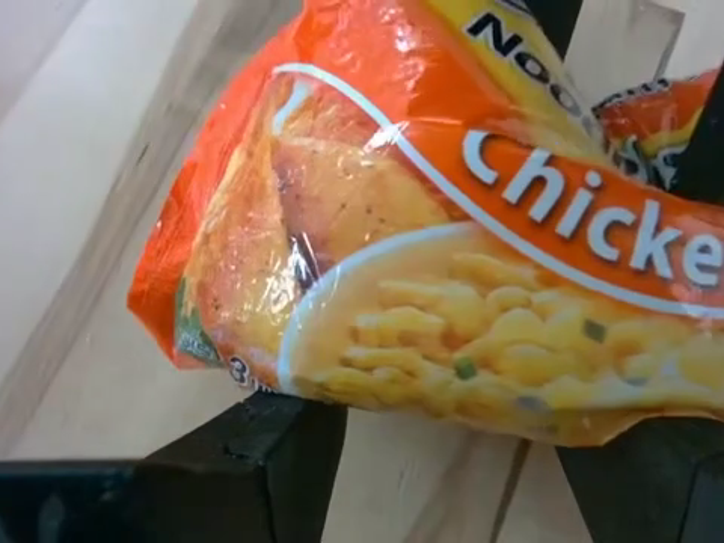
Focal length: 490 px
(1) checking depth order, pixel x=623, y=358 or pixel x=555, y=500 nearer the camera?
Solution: pixel x=623, y=358
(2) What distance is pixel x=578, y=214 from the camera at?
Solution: 6.2 centimeters
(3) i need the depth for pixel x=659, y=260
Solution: 6.2 centimeters
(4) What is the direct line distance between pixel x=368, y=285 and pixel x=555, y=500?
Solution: 8.5 centimeters
